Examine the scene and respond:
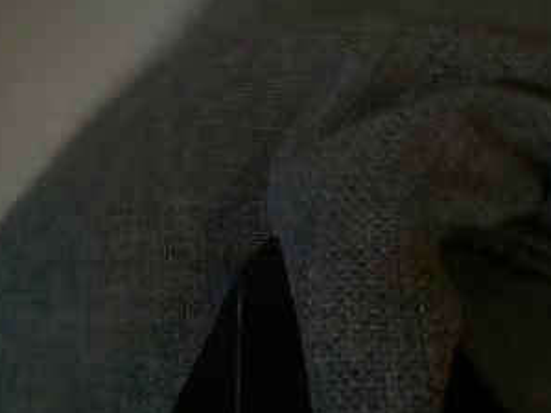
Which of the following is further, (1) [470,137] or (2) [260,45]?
(2) [260,45]

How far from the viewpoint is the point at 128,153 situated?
13.8cm

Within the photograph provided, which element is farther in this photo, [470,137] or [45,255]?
[45,255]

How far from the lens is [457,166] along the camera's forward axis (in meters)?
0.090

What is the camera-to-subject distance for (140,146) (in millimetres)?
137

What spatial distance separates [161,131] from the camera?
0.136 meters

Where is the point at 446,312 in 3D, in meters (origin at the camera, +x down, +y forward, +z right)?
(0.010, 0.075, 0.017)

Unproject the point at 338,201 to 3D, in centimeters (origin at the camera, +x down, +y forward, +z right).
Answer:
(-0.1, 8.4, 0.7)

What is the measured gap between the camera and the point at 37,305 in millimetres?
133

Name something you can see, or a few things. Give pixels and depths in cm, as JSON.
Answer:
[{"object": "grey fabric", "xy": [400, 209], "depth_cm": 8.3}]

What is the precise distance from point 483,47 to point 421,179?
0.105 ft

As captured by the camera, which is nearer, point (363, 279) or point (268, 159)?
point (363, 279)

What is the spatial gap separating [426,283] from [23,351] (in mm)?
83

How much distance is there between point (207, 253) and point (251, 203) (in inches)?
0.43

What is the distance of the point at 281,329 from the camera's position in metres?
0.082

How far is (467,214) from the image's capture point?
8.9 cm

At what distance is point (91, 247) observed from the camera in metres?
0.131

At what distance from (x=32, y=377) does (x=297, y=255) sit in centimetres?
6.8
